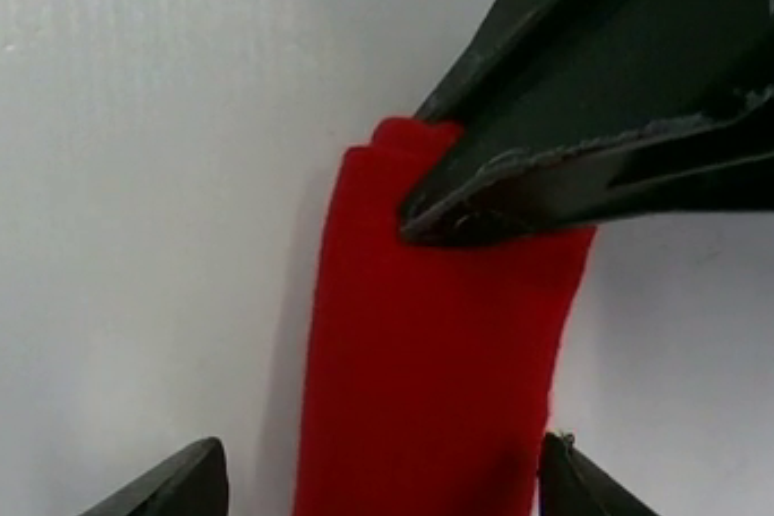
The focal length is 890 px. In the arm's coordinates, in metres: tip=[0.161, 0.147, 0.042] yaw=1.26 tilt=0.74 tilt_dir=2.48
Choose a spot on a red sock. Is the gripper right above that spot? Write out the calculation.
Red sock: pixel (433, 342)
Spot straight below the gripper: (363, 444)
Error right in the picture ≈ 0.013 m
Error up in the picture ≈ 0.018 m
Picture right, in the arm's axes = (cos(yaw), sin(yaw)) = (cos(1.26), sin(1.26)) = (0.306, 0.952)
Picture up, in the arm's axes = (-sin(yaw), cos(yaw)) = (-0.952, 0.306)
Move = error right × picture right + error up × picture up = 0.013 × (0.306, 0.952) + 0.018 × (-0.952, 0.306) = (-0.013, 0.018) m
Goal = tip + move = (0.161, 0.147) + (-0.013, 0.018) = (0.148, 0.165) m
Length of the move = √((-0.013)² + 0.018²) = 0.022 m
Lined up (within 0.02 m)? 0.022 ≥ 0.02, so no
